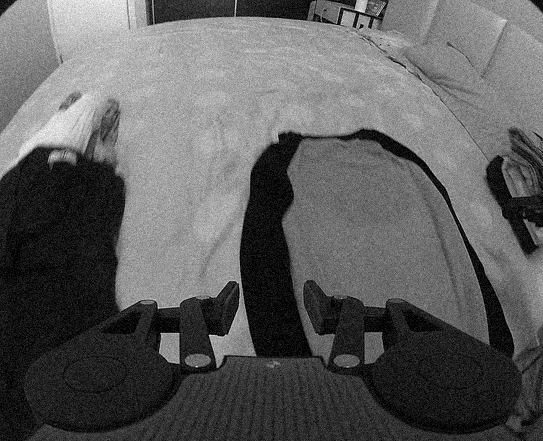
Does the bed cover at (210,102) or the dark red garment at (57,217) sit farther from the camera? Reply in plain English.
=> I'd go with the bed cover.
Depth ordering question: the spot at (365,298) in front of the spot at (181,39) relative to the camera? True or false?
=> True.
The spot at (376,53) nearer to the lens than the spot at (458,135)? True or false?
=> False.
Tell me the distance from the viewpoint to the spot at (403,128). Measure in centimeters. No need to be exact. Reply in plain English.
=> Somewhere near 50 centimetres.
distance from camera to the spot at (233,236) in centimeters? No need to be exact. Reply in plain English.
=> Close to 29 centimetres.
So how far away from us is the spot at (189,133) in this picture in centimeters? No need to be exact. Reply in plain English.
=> I'd say 39 centimetres.
